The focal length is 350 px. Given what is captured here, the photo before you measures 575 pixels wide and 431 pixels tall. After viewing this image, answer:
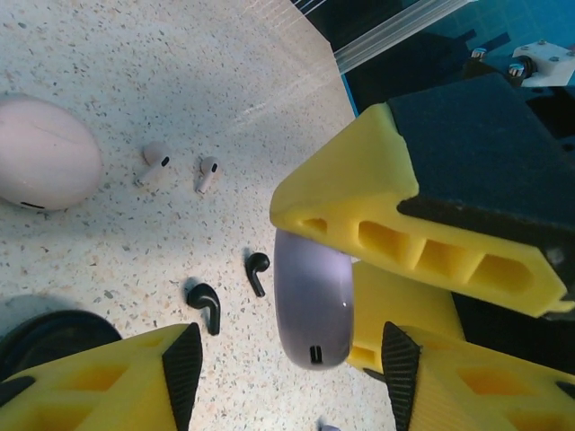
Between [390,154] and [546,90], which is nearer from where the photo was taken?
[390,154]

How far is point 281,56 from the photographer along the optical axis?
0.47 meters

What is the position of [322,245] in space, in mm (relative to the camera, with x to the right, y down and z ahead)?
(9, 8, 86)

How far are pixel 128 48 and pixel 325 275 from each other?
0.746 ft

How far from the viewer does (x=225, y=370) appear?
0.693ft

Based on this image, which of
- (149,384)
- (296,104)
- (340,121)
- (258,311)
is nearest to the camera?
(149,384)

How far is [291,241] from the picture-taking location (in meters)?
0.09

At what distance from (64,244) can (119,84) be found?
0.367 ft

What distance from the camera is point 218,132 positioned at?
290 mm

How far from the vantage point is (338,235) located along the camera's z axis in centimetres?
8.1

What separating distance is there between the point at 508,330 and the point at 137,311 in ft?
0.53

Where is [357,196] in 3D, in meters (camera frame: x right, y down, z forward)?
(0.014, -0.004, 0.070)

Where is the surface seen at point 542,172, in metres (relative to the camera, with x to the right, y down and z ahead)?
(0.045, -0.008, 0.062)

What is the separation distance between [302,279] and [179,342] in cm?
3.2

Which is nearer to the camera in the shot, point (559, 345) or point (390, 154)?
point (390, 154)

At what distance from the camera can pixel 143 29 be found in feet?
0.83

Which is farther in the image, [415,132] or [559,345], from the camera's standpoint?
[559,345]

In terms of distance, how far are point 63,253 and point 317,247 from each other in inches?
5.08

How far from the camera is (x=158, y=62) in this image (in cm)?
25.5

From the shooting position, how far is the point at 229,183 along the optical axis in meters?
0.28

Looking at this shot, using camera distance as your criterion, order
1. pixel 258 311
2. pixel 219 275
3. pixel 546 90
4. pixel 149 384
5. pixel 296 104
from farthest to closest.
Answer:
pixel 296 104, pixel 258 311, pixel 219 275, pixel 546 90, pixel 149 384

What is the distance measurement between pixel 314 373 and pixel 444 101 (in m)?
0.26

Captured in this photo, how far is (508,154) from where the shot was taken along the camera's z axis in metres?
0.07
